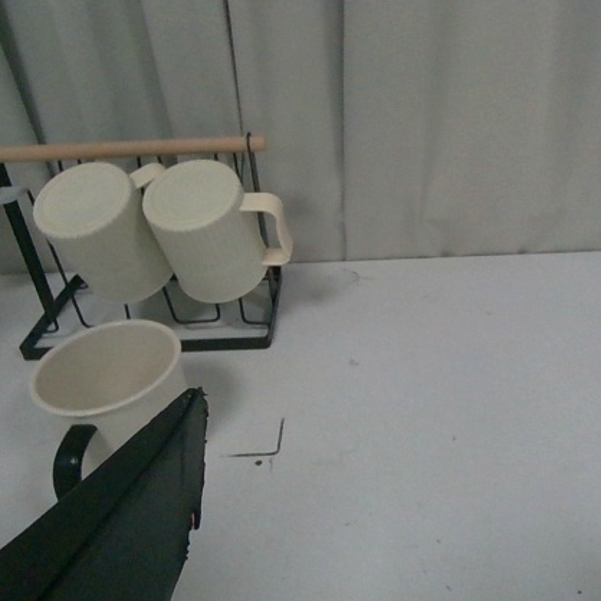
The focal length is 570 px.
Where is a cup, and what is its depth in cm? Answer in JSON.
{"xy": [199, 212], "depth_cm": 42.6}
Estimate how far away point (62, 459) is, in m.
0.323
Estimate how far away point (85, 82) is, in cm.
49.7
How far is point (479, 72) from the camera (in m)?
0.524
